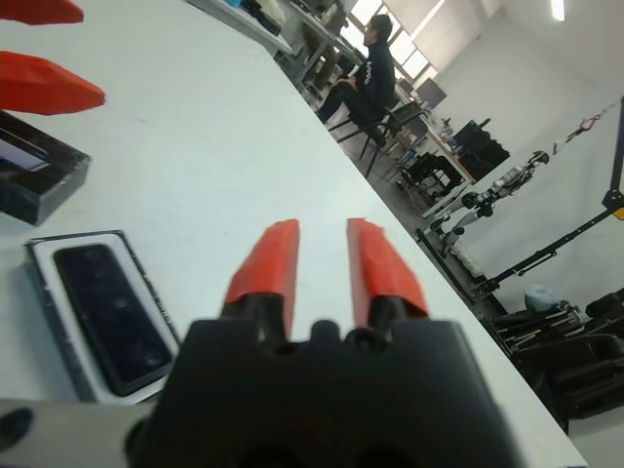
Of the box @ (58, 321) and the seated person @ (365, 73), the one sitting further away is the seated person.
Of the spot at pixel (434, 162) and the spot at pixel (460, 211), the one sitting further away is the spot at pixel (434, 162).
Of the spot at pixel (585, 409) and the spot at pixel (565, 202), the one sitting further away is the spot at pixel (565, 202).
